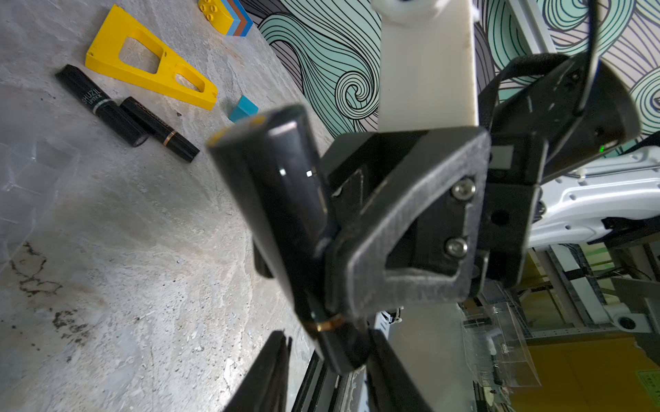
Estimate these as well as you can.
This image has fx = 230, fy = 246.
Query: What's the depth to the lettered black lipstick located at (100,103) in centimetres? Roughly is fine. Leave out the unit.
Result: 22
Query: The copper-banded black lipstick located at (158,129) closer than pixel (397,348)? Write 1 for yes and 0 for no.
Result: 1
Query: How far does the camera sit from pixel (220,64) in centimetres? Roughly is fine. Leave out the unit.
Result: 39
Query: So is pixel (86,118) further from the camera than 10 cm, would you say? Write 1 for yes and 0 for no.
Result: 1
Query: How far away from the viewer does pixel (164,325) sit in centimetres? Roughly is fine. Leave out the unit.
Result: 20
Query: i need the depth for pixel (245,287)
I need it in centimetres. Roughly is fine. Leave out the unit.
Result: 27
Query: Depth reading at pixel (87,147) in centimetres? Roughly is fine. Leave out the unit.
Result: 21
